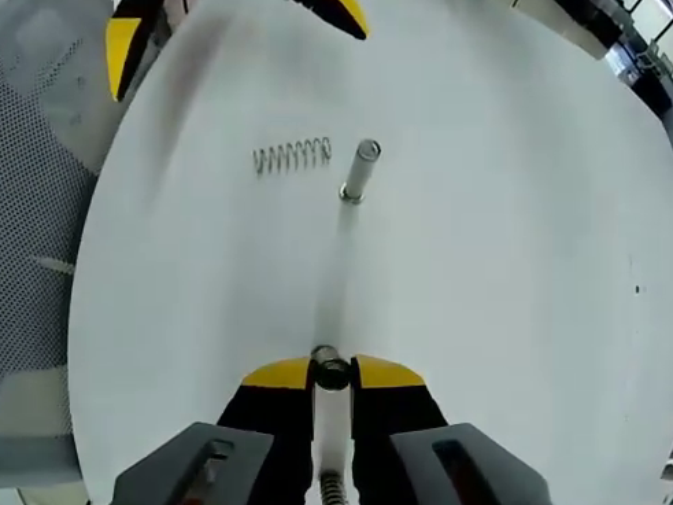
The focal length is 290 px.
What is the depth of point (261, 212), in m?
0.185
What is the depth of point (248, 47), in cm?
23.0
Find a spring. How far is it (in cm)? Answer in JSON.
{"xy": [281, 155], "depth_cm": 19.7}
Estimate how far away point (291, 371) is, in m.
0.094
